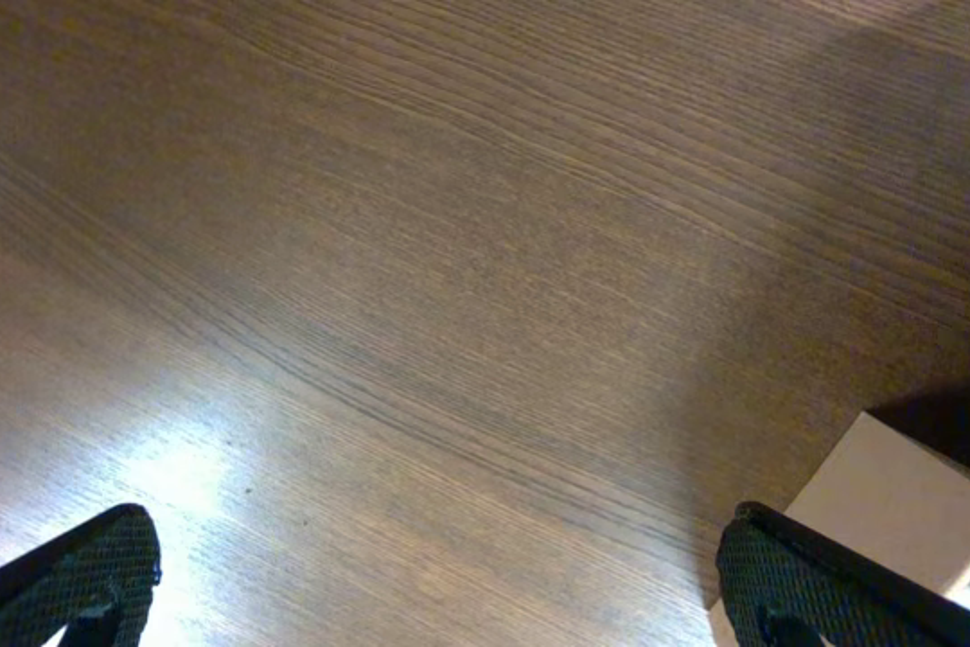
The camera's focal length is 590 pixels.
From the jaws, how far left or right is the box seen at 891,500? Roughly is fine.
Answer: 18 cm to the right
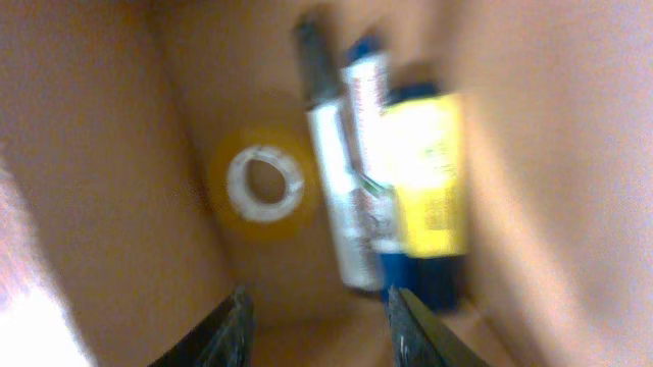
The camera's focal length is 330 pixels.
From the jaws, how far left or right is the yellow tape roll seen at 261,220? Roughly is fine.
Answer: 3 cm to the left
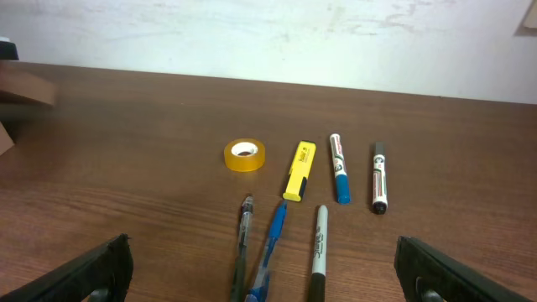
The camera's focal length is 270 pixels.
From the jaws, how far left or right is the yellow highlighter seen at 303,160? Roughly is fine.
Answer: 5 cm to the right
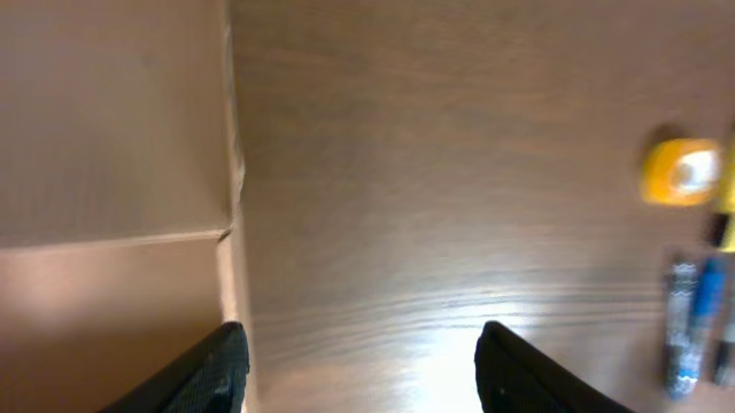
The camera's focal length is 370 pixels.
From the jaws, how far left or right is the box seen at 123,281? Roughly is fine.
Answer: 14 cm to the left
